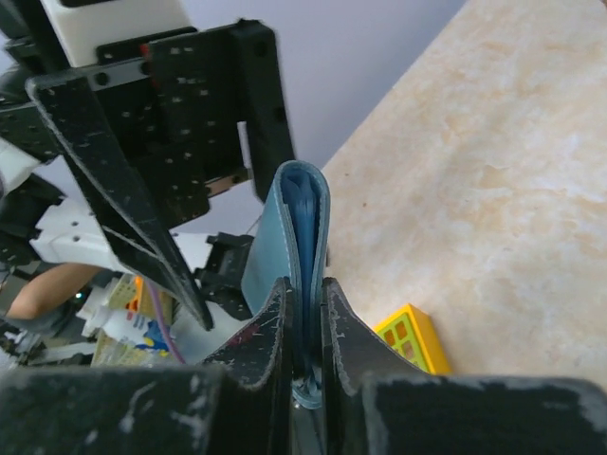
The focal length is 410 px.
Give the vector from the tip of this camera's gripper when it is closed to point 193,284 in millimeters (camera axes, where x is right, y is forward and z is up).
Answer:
(-53, 40, -5)

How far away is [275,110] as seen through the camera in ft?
0.691

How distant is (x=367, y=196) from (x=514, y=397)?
559 millimetres

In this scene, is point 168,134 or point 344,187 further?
point 344,187

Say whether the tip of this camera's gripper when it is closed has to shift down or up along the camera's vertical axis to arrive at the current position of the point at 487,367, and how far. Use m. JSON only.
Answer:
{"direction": "down", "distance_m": 0.092}

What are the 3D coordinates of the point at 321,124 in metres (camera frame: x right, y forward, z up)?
(0.033, 0.752, 0.188)

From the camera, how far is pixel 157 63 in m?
0.190

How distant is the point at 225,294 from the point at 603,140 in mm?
403

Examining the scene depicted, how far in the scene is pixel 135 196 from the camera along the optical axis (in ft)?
0.599

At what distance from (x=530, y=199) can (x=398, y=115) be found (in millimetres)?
300

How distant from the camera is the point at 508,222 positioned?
37.5 cm

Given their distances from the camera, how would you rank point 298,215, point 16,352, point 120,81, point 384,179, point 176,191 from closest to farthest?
point 298,215, point 120,81, point 176,191, point 384,179, point 16,352

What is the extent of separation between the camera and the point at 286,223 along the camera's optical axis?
0.143 m

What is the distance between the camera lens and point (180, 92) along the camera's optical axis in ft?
0.668

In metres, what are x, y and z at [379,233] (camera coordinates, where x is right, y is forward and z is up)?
(0.097, 0.517, -0.008)

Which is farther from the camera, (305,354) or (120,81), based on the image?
(120,81)

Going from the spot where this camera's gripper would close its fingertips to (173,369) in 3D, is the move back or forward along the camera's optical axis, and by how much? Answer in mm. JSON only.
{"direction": "back", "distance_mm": 115}

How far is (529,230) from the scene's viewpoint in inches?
13.89

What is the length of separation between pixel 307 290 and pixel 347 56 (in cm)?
64.8

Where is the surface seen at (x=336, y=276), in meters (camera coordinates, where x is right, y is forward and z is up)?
(0.044, 0.546, -0.065)

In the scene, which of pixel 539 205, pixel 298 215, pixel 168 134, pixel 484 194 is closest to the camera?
pixel 298 215

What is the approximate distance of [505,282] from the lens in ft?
1.139

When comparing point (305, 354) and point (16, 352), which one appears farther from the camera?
point (16, 352)

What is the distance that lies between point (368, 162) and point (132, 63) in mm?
469

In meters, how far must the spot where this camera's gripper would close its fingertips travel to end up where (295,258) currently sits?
0.016

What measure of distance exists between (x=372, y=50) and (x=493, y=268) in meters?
0.479

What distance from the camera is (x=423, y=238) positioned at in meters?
0.452
